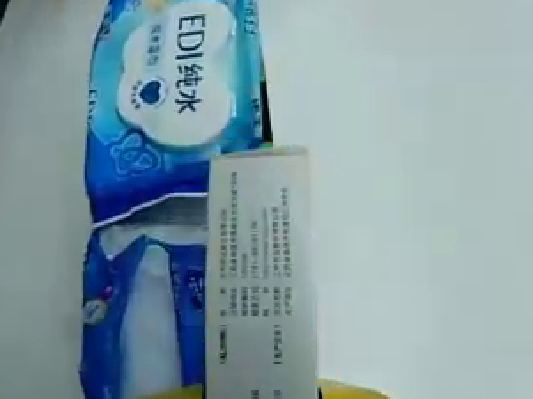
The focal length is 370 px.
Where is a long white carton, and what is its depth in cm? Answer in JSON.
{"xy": [261, 281], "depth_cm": 9.4}
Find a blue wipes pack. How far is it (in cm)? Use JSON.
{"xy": [177, 52], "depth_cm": 21.3}
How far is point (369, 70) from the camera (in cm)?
24.8
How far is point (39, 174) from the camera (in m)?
0.243
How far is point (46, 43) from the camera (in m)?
0.268
